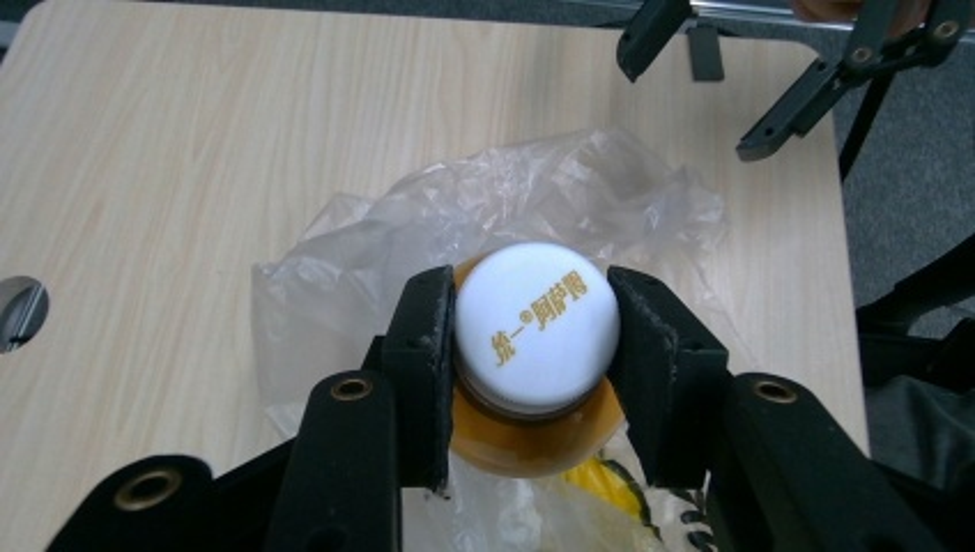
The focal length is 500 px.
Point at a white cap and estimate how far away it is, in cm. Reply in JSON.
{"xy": [536, 330], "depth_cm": 9.3}
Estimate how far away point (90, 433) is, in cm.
28.9
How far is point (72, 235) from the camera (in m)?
0.329
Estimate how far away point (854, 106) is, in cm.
105.9
